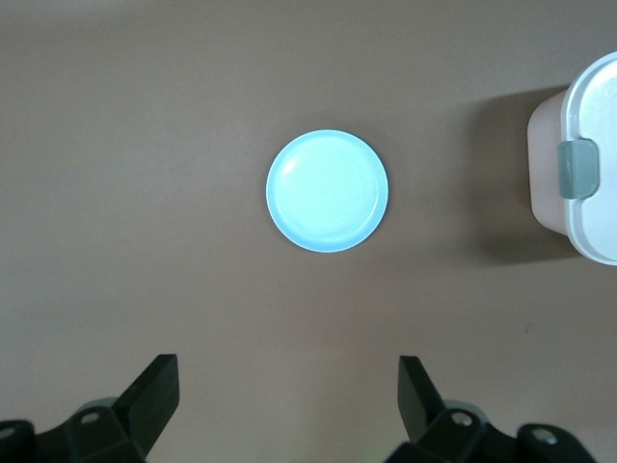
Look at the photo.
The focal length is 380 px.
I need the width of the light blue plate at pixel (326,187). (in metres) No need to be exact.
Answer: 0.19
